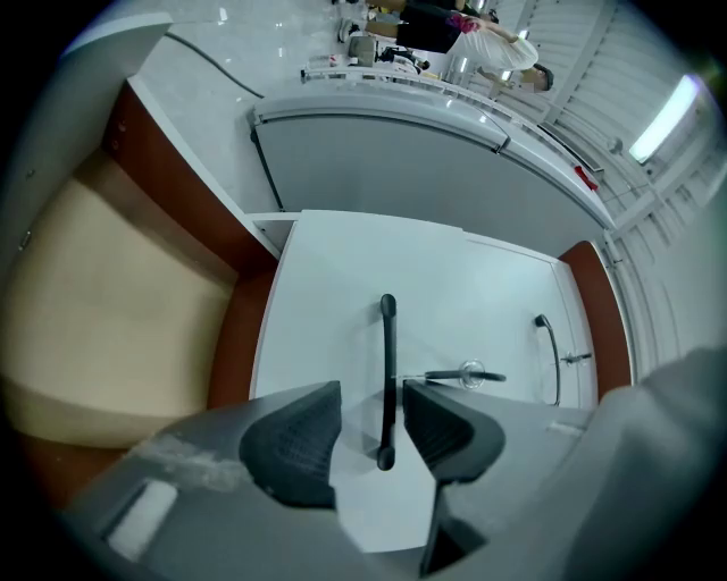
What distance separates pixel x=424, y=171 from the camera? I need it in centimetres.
40.7
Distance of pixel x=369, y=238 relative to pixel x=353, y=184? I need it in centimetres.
41.1
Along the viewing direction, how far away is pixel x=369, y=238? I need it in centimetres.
16.5
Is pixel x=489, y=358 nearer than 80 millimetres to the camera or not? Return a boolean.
False
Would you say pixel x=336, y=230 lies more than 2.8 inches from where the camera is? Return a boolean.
True
